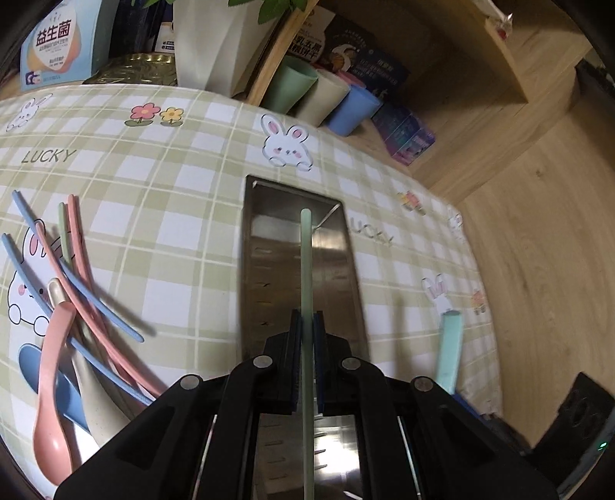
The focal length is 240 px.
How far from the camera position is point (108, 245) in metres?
0.137

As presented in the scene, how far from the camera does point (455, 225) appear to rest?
47.9cm

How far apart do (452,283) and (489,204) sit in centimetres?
27.3

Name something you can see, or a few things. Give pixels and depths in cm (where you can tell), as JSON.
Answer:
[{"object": "steel slotted tray", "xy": [338, 269], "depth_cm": 20.3}, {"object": "pale green chopstick", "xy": [306, 265]}]

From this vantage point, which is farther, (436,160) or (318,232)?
(436,160)

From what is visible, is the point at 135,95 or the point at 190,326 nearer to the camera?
the point at 190,326

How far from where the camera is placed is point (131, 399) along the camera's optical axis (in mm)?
101

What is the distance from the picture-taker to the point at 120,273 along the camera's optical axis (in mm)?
135

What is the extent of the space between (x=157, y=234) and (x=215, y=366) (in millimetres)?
112

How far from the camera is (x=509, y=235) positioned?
0.386 meters

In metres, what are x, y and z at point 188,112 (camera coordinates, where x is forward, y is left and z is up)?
(0.234, 0.150, 0.183)

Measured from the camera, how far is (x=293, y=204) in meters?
0.214

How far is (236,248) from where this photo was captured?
0.634 ft

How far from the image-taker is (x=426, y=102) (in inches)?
18.85

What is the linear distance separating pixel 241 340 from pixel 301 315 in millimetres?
65

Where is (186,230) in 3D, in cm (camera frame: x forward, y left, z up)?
(17.7, 9.9, 2.1)

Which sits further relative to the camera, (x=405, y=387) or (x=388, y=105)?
(x=388, y=105)

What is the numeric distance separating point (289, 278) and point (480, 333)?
1.291 ft
